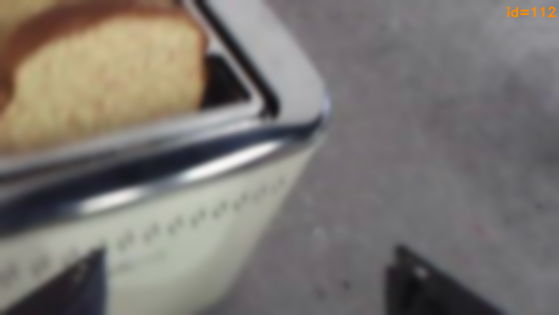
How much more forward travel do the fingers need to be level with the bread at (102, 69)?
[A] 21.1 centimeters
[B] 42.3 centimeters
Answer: [A]
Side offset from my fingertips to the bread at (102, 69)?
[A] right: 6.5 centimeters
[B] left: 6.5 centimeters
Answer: [B]
